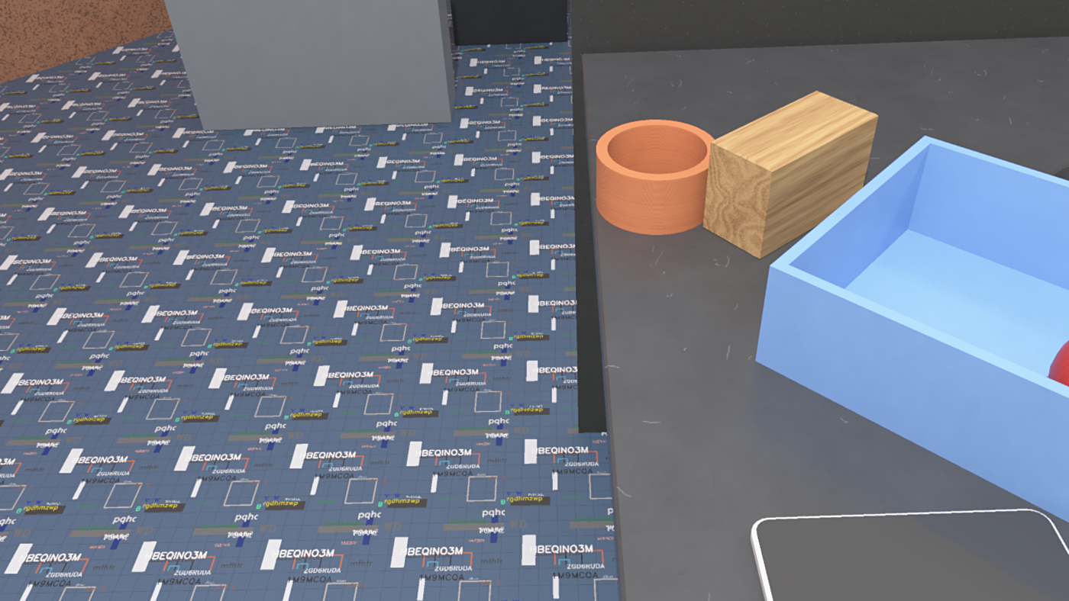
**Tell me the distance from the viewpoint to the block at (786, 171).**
61.3 cm

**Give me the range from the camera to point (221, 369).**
149.0 cm

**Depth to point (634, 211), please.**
67.0 cm

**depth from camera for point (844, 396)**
52.8 cm

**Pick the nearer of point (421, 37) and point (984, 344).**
point (984, 344)

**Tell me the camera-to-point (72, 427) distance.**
140.0 cm

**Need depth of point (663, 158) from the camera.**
73.1 cm

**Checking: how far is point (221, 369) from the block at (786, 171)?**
113.6 cm

